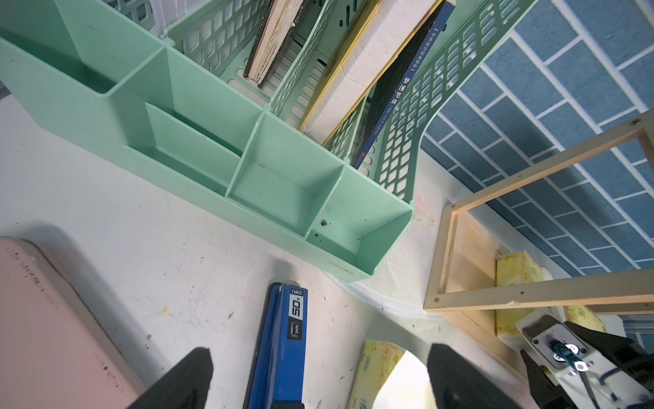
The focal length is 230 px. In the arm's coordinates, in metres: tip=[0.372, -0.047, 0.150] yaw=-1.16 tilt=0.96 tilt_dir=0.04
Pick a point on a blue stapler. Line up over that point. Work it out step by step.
Blue stapler: at (283, 347)
Going straight down, the gripper lands at: (250, 335)
Error right in the image ≈ 0.017 m
Error up in the image ≈ -0.007 m
Image right, in the arm's axes = (cos(yaw), sin(yaw)) = (cos(-1.16), sin(-1.16)) = (0.399, -0.917)
Image up, in the arm's axes = (-sin(yaw), cos(yaw)) = (0.917, 0.399)
Move = error right · image right + error up · image up = 0.017 · (0.399, -0.917) + (-0.007) · (0.917, 0.399) = (0.000, -0.018) m
Goal = tip + move = (0.372, -0.047) + (0.000, -0.018) = (0.372, -0.065) m
Length of the move = √(0.000² + (-0.018)²) = 0.018 m
Lined up before the move (within 0.02 m)? 0.018 < 0.02, so yes
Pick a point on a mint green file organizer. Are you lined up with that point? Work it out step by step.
Mint green file organizer: at (283, 198)
Going straight down, the gripper lands at: (250, 335)
Error right in the image ≈ 0.014 m
Error up in the image ≈ 0.120 m
Image right, in the arm's axes = (cos(yaw), sin(yaw)) = (cos(-1.16), sin(-1.16)) = (0.399, -0.917)
Image up, in the arm's axes = (-sin(yaw), cos(yaw)) = (0.917, 0.399)
Move = error right · image right + error up · image up = 0.014 · (0.399, -0.917) + 0.120 · (0.917, 0.399) = (0.116, 0.035) m
Goal = tip + move = (0.372, -0.047) + (0.116, 0.035) = (0.488, -0.012) m
Length of the move = √(0.116² + 0.035²) = 0.121 m
Lined up (within 0.02 m)? 0.121 ≥ 0.02, so no
